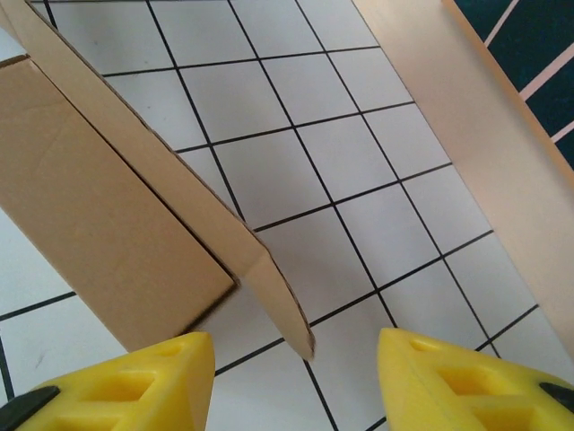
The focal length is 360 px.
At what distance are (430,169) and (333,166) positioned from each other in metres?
0.140

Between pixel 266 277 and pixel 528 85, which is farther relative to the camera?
pixel 528 85

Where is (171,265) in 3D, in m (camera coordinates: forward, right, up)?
(0.153, -0.050, -0.020)

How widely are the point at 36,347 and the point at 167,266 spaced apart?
174 mm

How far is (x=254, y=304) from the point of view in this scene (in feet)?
1.019

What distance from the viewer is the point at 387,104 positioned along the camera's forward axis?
18.43 inches

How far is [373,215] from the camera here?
391 mm

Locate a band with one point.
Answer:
(448,99)

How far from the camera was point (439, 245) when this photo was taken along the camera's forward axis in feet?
1.326

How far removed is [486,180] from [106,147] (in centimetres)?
42.4

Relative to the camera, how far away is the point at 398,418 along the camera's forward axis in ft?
0.256

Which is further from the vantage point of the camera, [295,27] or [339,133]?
[295,27]

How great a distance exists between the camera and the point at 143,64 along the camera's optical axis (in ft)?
1.206

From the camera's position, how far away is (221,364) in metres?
0.284

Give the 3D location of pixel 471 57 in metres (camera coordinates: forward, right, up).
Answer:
(0.404, 0.213, 0.186)

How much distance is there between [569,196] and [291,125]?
11.78 inches

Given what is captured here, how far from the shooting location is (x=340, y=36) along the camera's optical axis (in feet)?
1.608
